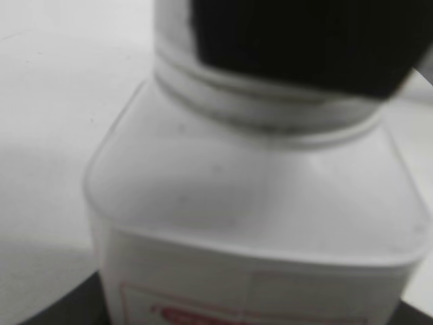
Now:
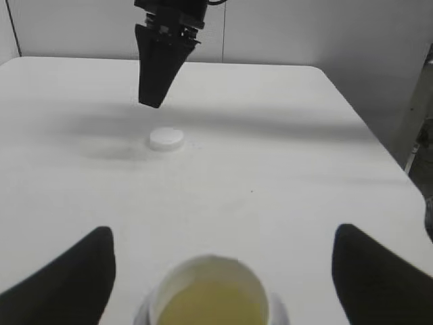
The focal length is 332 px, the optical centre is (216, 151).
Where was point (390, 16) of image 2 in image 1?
out of view
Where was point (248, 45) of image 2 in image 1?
out of view
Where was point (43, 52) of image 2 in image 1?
out of view
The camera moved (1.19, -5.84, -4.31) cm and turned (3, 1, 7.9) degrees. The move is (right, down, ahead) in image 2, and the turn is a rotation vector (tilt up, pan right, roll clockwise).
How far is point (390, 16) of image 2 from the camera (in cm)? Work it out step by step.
Same point in image 1: out of view, so can't triangulate
Estimated depth ≈ 69.3 cm
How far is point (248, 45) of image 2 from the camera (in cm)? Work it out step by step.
Same point in image 1: out of view, so can't triangulate
Estimated depth ≈ 72.4 cm
